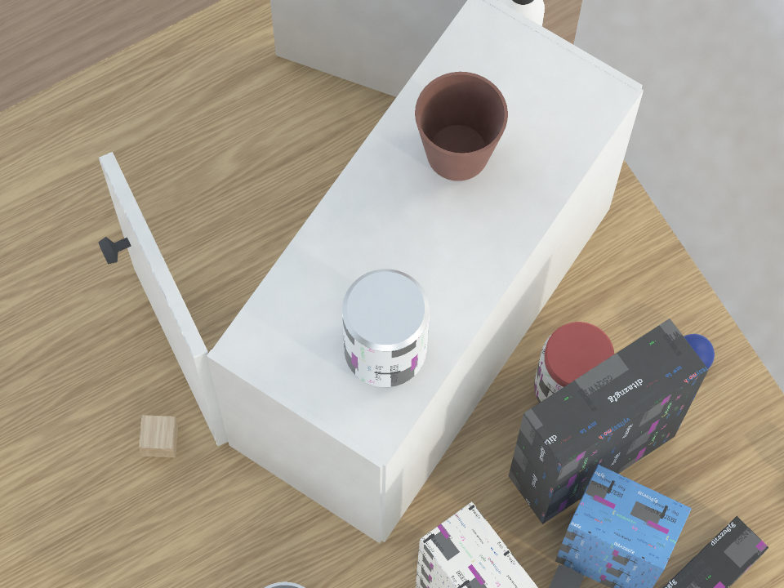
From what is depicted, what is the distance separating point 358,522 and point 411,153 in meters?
0.39

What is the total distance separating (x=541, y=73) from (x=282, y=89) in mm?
411

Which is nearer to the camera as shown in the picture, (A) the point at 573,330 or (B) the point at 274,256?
(A) the point at 573,330

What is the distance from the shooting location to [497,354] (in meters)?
1.99

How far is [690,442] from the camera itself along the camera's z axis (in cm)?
206.0

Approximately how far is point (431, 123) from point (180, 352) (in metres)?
0.34

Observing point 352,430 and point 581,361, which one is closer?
point 352,430

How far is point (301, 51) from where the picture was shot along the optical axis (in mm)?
2172

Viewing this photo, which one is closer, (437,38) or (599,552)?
(599,552)

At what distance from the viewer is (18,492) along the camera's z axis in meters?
2.04

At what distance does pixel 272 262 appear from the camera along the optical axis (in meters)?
2.12

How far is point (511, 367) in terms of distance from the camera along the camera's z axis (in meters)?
2.09

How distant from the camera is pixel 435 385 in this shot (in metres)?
1.77

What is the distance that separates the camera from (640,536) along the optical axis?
6.112 ft

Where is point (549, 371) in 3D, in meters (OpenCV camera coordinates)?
(0.156, 0.077, 1.974)

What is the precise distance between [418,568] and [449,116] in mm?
434

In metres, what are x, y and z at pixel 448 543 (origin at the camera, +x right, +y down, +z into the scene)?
(0.051, 0.225, 1.797)
